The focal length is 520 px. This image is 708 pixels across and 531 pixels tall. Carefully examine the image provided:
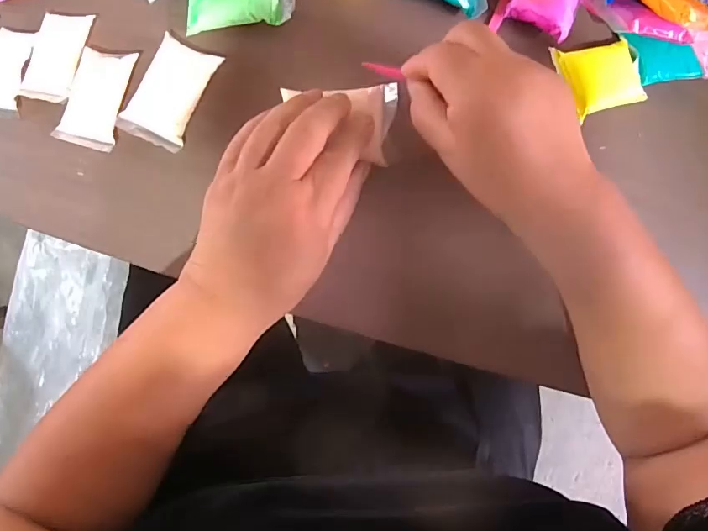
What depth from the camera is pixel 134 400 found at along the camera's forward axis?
10.20 inches

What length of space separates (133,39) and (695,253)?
1.460 ft

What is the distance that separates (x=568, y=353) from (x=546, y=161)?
146 millimetres

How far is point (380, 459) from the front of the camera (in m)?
0.316

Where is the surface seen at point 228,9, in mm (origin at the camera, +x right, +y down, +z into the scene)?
(-82, -174, 311)

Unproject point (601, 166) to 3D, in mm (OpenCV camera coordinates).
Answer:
(173, -68, 325)

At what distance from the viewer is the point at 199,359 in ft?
0.912

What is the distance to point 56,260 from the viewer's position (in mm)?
801

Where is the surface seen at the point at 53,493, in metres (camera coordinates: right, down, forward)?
(-0.164, 0.127, 0.230)

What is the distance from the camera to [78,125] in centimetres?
32.5

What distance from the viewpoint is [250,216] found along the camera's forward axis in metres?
0.274

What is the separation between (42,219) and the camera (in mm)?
348

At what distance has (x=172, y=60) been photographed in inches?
12.41

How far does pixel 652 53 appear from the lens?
0.998ft
